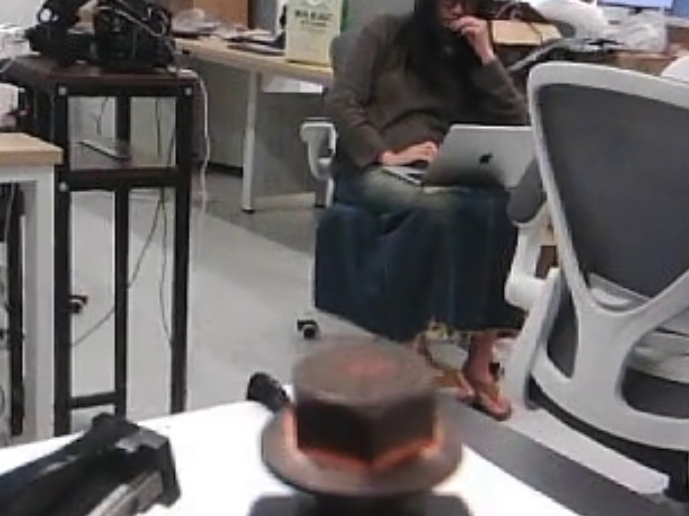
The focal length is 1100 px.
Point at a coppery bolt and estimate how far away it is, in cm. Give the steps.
Position in the image: (365, 402)
Endpoints: (293, 406), (435, 406)
Span in pixels = 435 - 293 = 142 px
Physical span ≈ 1.4 cm
Distance = focal length · physical span / span in pixels = 1100 · 1.4 / 142 = 10.8 cm
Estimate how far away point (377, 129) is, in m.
3.31
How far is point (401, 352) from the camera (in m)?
0.12
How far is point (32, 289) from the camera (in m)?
2.14
